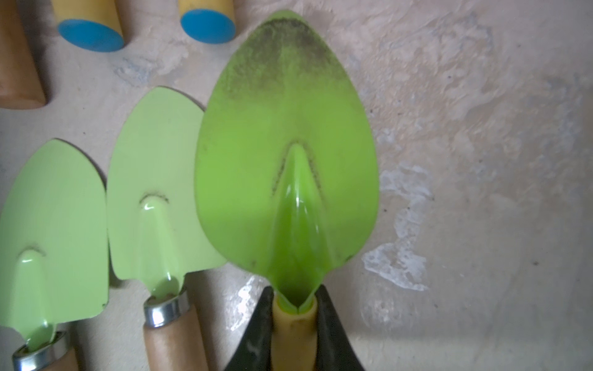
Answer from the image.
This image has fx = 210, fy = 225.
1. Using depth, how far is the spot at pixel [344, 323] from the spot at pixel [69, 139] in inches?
7.4 in.
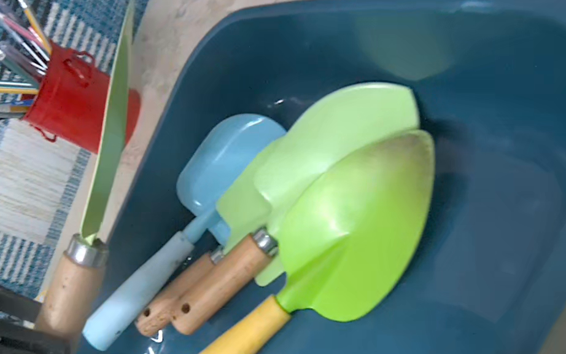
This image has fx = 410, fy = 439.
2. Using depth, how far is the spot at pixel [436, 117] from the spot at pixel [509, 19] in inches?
3.2 in.
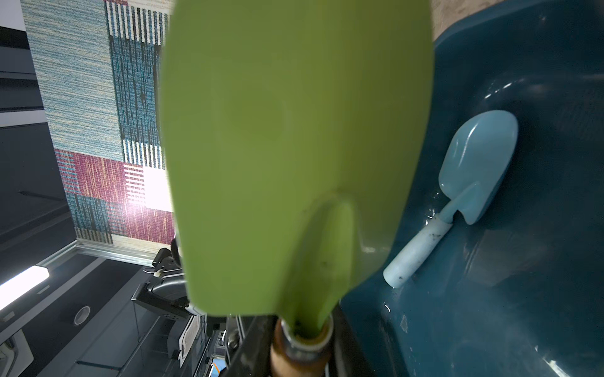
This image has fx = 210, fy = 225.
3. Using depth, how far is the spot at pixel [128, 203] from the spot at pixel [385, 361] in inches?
33.4 in.
